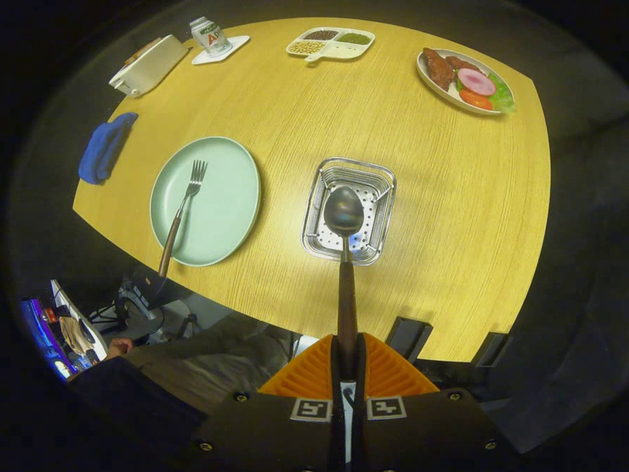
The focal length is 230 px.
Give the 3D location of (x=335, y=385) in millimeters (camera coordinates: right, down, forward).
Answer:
(6, 72, 78)

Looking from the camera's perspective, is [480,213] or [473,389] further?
[473,389]

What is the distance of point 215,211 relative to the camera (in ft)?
1.05

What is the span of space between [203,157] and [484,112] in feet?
1.54

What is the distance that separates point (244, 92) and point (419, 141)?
0.32 meters

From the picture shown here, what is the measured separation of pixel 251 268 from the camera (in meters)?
0.31

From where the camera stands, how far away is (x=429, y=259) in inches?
11.05

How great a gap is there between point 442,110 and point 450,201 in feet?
0.60

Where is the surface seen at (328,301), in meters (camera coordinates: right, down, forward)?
(0.017, 0.100, 0.298)

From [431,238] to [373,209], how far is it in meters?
0.09

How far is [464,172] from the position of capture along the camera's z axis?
275mm

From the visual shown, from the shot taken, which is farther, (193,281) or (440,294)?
(193,281)

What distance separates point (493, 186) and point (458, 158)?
7.6cm

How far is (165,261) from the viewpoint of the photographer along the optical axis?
0.942 feet

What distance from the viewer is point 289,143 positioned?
0.31m

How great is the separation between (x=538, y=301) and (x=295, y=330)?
17.14 inches

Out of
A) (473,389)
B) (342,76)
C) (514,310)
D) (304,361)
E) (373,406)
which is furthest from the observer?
(473,389)

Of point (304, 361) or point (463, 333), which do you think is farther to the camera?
point (463, 333)

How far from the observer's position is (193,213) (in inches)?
12.86

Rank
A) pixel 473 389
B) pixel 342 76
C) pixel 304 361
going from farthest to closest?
1. pixel 473 389
2. pixel 342 76
3. pixel 304 361

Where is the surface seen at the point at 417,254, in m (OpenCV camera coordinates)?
(0.135, 0.027, 0.283)

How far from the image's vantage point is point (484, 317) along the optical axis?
266 mm

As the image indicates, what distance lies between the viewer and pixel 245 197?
0.31 meters
